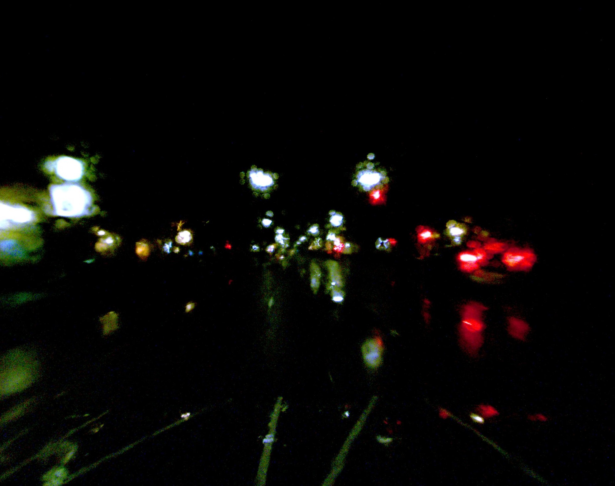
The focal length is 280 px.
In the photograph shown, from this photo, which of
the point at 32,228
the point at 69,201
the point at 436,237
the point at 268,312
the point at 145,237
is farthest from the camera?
the point at 436,237

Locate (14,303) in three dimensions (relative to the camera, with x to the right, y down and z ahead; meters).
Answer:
(-9.88, 2.02, 8.56)

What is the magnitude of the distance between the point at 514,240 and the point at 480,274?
55.6 ft

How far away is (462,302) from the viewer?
9512 millimetres

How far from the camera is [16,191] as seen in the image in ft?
35.4

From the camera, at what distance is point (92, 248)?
53.3ft

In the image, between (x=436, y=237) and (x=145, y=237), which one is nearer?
(x=145, y=237)

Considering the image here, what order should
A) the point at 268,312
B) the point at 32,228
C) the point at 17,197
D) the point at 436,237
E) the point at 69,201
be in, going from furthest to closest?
the point at 436,237 > the point at 32,228 > the point at 17,197 > the point at 69,201 > the point at 268,312

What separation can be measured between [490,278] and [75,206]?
1469cm

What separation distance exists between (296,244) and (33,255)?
1069 inches

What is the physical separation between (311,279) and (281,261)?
21.0 metres

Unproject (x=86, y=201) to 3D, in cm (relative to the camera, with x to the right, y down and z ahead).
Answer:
(-820, -153, 983)

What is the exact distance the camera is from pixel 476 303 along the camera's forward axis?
32.6ft

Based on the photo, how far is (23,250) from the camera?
13096mm

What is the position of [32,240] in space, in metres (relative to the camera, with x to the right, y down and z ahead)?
(-14.24, -0.14, 13.37)

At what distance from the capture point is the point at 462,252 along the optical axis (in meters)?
11.0

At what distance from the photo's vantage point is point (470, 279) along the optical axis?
1042 centimetres

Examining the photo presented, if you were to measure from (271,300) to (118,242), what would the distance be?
49.7 ft

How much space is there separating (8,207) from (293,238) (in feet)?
91.6

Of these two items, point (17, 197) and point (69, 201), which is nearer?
point (69, 201)

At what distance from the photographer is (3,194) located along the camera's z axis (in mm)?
10610

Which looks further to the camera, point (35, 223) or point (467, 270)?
point (35, 223)

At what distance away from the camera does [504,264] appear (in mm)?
10174
